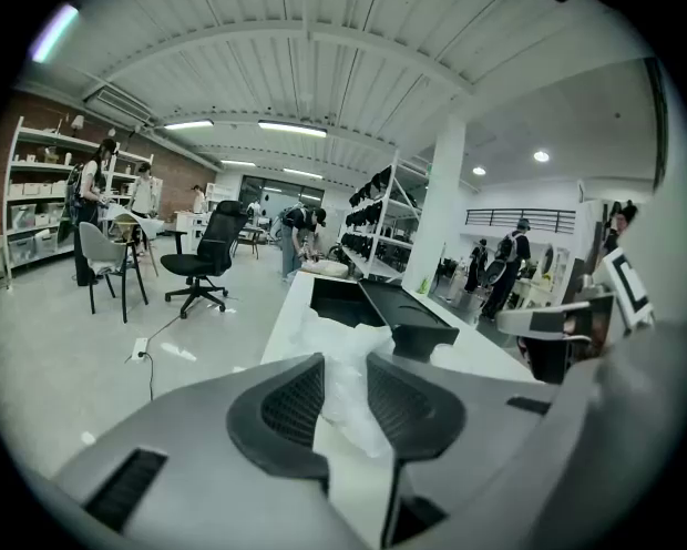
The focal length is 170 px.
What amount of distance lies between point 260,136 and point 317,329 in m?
4.919

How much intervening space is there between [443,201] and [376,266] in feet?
3.840

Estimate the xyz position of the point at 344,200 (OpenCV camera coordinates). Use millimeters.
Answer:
(18, -2526, 5341)

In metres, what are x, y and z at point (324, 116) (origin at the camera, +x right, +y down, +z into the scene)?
(-0.338, -2.735, 2.230)

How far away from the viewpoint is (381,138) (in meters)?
2.570

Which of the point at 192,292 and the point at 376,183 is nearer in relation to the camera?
the point at 192,292

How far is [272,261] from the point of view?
3612mm

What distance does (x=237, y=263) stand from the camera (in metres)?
2.870

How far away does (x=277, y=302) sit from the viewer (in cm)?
195.1

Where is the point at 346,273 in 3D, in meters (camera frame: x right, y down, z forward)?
(0.048, -0.029, 2.921)

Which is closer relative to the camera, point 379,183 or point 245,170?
point 379,183

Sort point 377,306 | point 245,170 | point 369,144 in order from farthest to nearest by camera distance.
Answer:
1. point 245,170
2. point 369,144
3. point 377,306

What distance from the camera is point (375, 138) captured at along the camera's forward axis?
2.621 m

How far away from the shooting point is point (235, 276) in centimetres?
230.4

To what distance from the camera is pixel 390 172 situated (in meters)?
1.607

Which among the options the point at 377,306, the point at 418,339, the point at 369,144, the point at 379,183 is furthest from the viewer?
the point at 369,144

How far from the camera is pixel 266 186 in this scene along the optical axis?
4.823 meters

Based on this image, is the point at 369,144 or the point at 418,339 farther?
the point at 369,144

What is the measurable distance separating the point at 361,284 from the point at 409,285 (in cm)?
155.5

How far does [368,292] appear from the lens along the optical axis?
38.7cm

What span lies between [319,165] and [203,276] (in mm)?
4520

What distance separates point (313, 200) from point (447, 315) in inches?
213.27

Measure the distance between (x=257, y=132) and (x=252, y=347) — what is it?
14.418 ft
